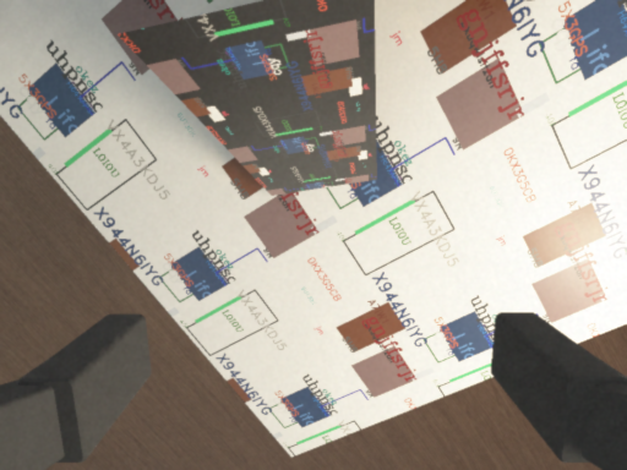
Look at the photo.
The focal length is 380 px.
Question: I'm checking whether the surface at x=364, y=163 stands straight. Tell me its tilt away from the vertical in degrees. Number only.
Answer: 32

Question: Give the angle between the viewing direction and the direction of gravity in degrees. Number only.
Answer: 22

